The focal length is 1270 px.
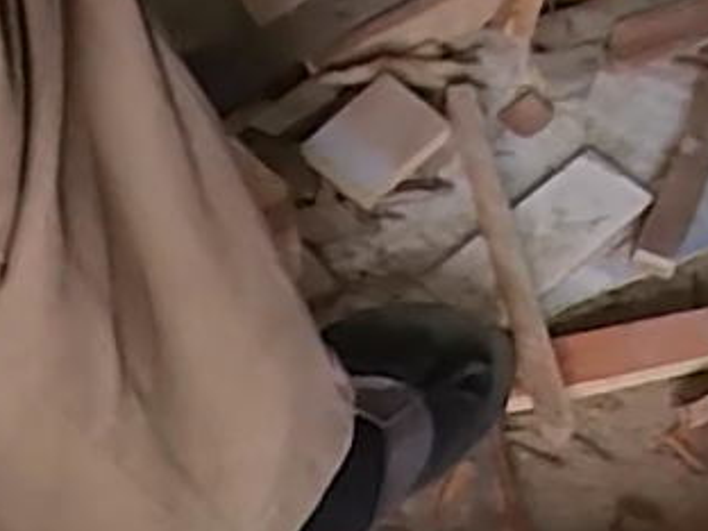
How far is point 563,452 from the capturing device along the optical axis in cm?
72.5

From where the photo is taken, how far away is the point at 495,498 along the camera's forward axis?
67.2cm

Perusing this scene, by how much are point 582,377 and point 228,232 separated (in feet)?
1.231

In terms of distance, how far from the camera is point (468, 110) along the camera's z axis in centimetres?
86.7

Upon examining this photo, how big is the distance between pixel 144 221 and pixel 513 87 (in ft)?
1.749

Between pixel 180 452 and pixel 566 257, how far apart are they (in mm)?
401

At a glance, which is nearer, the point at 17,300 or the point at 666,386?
the point at 17,300

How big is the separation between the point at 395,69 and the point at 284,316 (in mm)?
422

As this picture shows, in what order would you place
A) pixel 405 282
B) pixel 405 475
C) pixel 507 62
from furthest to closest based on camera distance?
pixel 507 62
pixel 405 282
pixel 405 475

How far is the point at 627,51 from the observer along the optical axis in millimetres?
895

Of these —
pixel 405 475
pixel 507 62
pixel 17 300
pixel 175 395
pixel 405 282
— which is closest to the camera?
pixel 17 300

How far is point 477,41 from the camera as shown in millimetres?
908

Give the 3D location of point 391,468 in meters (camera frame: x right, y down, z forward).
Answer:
(0.018, 0.101, 0.627)

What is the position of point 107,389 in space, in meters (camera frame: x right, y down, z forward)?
(-0.075, 0.038, 0.393)

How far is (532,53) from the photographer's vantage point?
0.900 meters

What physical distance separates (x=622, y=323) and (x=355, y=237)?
6.99 inches

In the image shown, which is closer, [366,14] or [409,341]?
[409,341]

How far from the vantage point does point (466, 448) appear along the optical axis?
0.675 m

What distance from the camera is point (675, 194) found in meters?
0.823

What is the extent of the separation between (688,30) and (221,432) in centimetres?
56.6

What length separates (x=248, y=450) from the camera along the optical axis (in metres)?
0.480

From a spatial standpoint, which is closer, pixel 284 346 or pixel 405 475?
pixel 284 346

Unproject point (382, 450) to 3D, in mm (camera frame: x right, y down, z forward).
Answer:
(14, 92, 629)
